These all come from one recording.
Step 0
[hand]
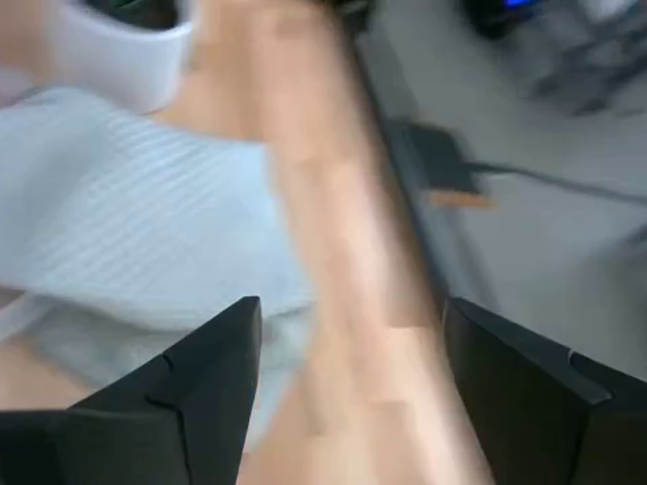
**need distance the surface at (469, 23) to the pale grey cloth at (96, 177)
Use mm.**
3587 mm

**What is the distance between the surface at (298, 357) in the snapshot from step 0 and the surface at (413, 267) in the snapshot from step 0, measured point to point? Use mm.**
147 mm

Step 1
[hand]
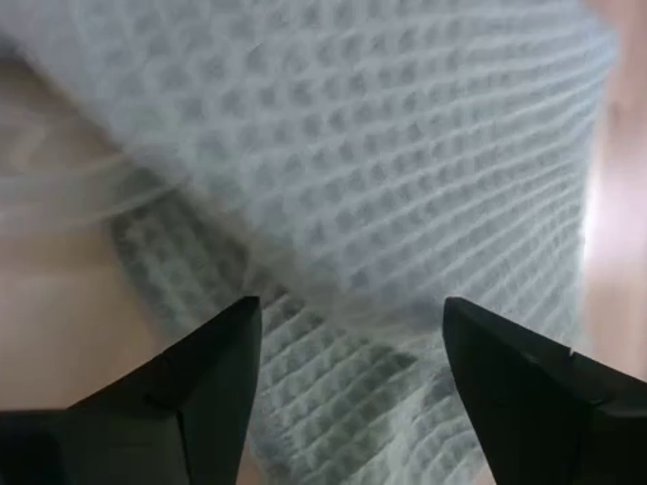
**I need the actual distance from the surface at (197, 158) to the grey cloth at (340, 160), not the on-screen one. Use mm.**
35 mm

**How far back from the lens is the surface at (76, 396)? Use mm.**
112 mm

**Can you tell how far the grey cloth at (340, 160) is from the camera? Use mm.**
110 mm

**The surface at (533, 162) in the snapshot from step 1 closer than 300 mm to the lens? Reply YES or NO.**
YES

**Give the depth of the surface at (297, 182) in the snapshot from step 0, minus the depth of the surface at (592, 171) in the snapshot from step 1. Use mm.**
159 mm

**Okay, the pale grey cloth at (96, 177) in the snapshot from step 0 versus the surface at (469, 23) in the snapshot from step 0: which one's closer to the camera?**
The pale grey cloth at (96, 177) in the snapshot from step 0

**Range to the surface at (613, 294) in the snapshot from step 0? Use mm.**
2196 mm

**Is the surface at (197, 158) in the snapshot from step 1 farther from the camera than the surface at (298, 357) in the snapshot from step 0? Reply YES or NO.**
NO

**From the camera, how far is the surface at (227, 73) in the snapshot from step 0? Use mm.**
412 mm

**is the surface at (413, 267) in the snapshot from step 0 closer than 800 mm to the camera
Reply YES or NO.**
YES

